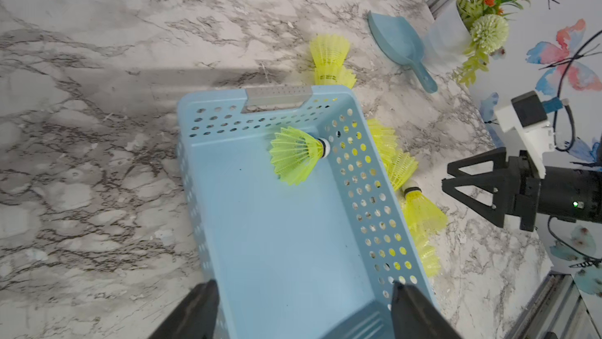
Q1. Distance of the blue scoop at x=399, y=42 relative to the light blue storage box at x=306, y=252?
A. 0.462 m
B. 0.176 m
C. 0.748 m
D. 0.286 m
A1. A. 0.462 m

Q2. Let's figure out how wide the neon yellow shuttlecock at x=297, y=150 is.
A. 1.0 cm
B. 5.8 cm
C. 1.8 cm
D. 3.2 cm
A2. B. 5.8 cm

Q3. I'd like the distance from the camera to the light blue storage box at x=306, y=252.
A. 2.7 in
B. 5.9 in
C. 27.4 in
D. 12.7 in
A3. D. 12.7 in

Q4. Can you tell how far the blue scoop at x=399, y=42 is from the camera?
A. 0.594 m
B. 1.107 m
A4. A. 0.594 m

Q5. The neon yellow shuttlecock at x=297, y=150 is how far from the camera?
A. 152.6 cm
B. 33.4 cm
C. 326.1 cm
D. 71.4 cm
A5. B. 33.4 cm

